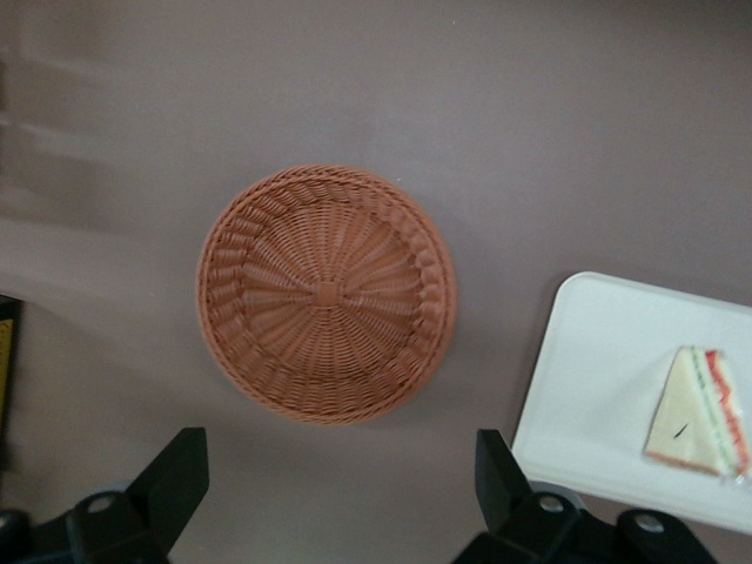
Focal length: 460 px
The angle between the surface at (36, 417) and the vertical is 90 degrees.
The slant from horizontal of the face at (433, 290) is 58 degrees.
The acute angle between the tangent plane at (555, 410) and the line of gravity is 90 degrees.
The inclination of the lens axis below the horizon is 81 degrees.
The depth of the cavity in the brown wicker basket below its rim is 47 millimetres.
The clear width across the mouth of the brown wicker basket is 274 millimetres.
